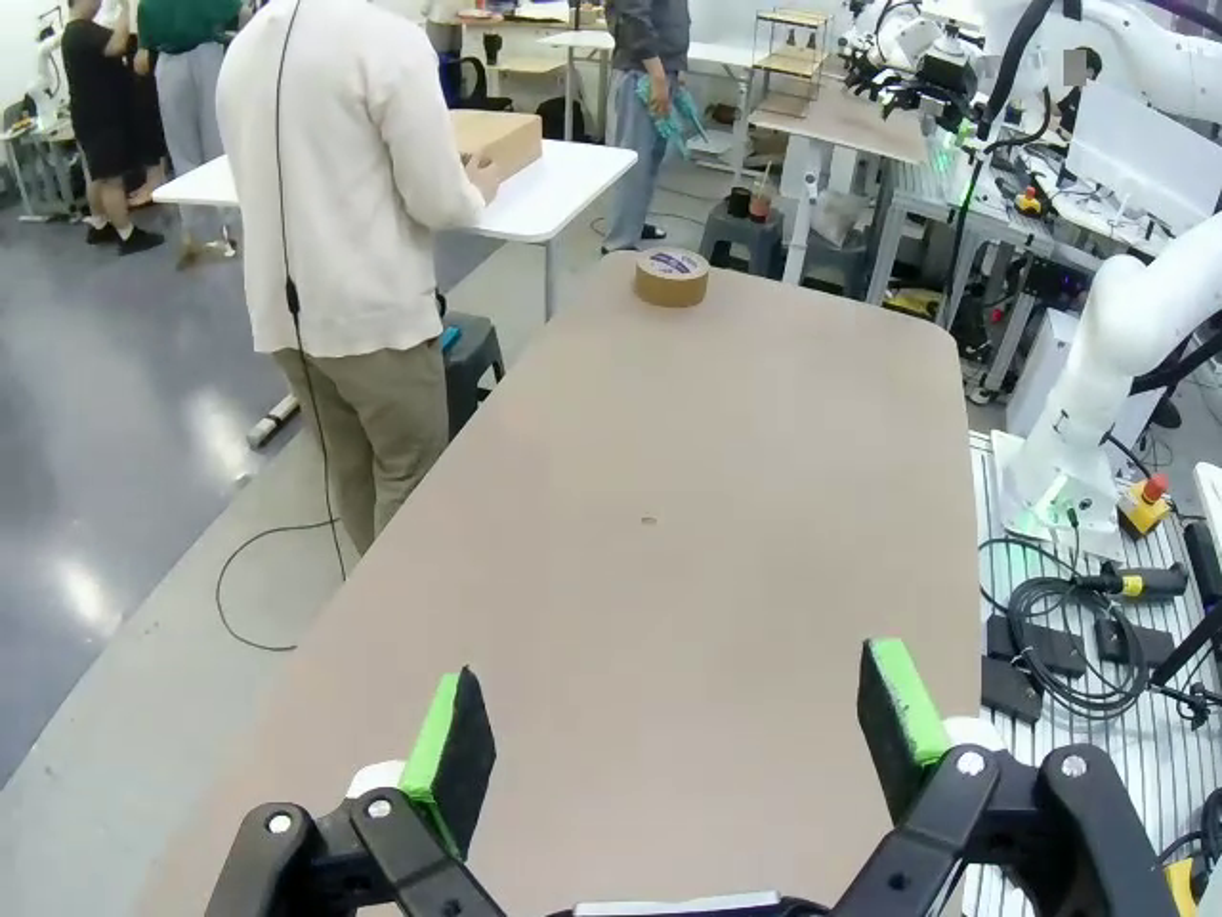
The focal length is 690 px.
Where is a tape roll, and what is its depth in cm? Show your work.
Location: (671, 277)
Endpoints: (634, 273), (706, 282)
Size in the image = √((706 − 634)² + (282 − 273)²) = 73 px
Real size ≈ 10.7 cm
Distance = focal length × real size ÷ size in the image = 690 × 10.7 ÷ 73 = 101.1 cm
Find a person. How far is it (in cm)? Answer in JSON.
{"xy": [354, 211], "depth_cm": 89.7}
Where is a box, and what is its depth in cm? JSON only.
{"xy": [495, 138], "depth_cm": 131.0}
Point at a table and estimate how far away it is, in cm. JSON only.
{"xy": [762, 574], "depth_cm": 64.8}
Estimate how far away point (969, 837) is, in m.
0.07
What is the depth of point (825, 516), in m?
0.70
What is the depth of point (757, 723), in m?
0.53
